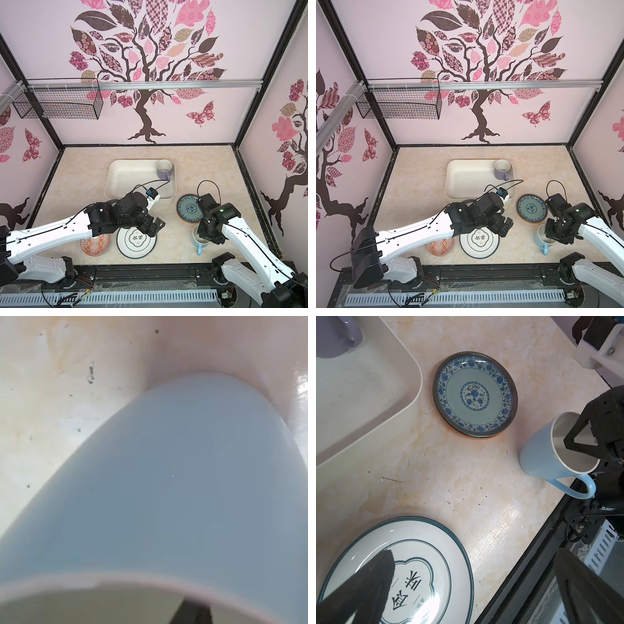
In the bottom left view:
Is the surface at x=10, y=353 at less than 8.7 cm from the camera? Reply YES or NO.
NO

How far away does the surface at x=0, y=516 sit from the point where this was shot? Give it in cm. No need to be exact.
22 cm

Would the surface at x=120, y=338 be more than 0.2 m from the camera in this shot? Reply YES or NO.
NO

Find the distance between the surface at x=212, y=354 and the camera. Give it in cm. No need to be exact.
15 cm

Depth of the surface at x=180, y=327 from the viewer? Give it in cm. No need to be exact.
15 cm

